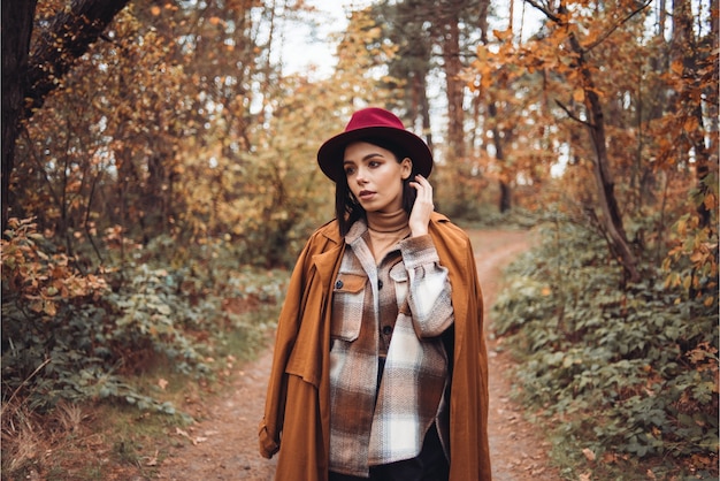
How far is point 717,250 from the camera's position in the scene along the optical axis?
14.4 ft

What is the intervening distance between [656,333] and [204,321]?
507cm

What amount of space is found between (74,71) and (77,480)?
3.39 meters

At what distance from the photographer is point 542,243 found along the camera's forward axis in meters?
10.2

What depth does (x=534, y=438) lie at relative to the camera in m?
4.89

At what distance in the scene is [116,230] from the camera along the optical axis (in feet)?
17.4

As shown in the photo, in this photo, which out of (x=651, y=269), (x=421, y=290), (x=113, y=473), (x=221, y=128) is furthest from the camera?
(x=221, y=128)

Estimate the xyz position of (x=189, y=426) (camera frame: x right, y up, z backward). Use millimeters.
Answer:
(-1504, -1636, -4898)

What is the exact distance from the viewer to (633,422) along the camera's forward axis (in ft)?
13.9

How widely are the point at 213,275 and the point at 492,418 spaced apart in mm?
4254

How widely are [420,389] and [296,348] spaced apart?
55cm

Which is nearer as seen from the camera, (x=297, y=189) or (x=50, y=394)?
(x=50, y=394)

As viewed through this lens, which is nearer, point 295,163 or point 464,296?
point 464,296

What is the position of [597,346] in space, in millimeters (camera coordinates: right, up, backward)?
(2432, -1090, -5695)

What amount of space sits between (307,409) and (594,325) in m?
4.70

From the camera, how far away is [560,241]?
8.95 meters

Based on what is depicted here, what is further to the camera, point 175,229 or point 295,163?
point 295,163

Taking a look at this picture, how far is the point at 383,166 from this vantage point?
94.0 inches

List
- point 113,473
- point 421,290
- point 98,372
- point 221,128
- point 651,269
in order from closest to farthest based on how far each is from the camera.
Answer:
1. point 421,290
2. point 113,473
3. point 98,372
4. point 651,269
5. point 221,128

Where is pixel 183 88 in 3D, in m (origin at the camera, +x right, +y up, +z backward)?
(-2.05, 1.77, -6.46)

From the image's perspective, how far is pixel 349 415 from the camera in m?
2.25

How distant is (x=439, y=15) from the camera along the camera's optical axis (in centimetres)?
628

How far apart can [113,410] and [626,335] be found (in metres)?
4.62
